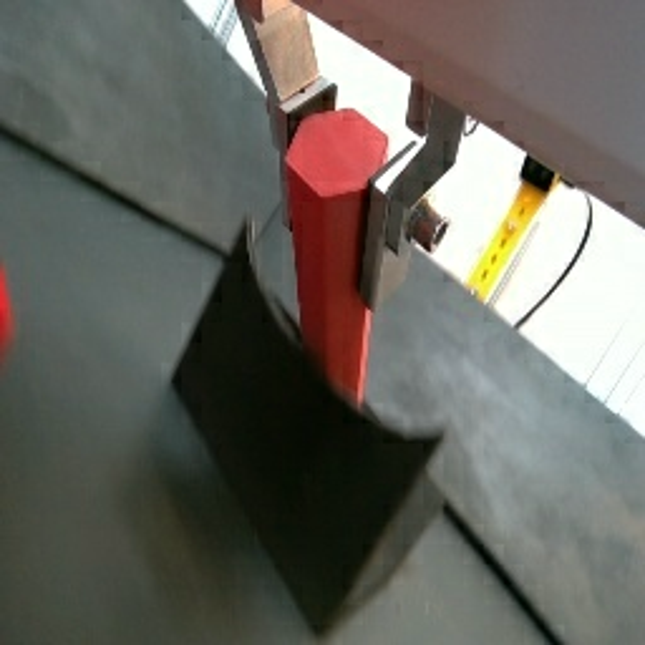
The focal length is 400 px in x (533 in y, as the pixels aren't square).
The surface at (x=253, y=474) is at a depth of 7 inches.
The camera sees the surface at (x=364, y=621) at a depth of 7 inches.
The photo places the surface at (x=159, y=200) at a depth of 15 inches.
